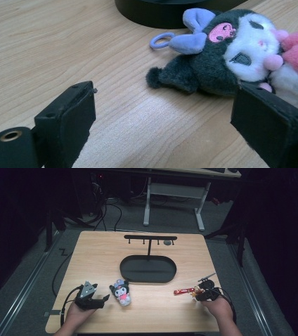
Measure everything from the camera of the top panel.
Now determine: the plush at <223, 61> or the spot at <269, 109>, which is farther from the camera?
The plush at <223, 61>.
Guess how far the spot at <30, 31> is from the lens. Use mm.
215 mm.
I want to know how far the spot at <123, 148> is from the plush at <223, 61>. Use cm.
9.3 cm.
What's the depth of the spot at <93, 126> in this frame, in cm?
14.2 cm.
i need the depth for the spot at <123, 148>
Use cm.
13.1 cm.
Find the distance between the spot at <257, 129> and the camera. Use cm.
7.6 cm.
